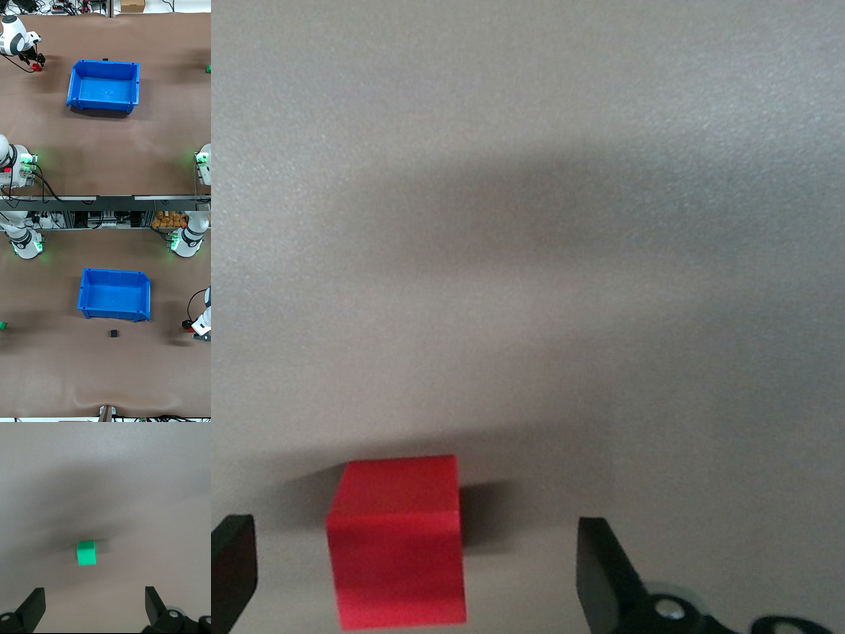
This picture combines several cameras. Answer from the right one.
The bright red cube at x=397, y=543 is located 32 mm from the end effector's fingertips.
